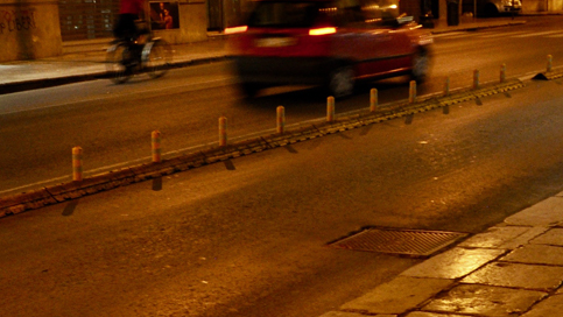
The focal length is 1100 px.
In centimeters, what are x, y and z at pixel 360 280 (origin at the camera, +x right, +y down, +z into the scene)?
(52, 81, 728)

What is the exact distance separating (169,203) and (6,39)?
728 inches

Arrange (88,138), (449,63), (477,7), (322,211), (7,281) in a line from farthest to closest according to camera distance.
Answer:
(477,7) > (449,63) > (88,138) > (322,211) > (7,281)

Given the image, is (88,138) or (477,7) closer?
(88,138)

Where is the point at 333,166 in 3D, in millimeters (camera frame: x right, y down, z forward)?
(553, 79, 11603)

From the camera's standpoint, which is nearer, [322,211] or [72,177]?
[322,211]

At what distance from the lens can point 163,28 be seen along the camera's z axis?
1252 inches

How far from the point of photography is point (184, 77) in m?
23.1

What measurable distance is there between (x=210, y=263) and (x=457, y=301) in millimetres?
2141

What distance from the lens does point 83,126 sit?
1537 centimetres

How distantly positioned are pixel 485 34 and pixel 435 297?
31.7 meters

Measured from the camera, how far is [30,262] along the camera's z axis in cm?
812

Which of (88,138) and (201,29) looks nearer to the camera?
(88,138)

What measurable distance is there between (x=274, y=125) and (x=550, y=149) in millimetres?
4049

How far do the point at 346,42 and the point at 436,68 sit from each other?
634cm

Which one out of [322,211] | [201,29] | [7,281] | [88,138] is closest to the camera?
[7,281]

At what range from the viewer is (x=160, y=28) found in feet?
104

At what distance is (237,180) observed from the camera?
11021 millimetres

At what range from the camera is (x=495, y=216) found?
9.02 meters

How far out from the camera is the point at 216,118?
15640 mm

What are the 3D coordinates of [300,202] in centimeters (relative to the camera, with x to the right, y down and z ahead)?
(17, 39, 985)

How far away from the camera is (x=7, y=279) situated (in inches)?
304

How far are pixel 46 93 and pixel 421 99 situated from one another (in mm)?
7546
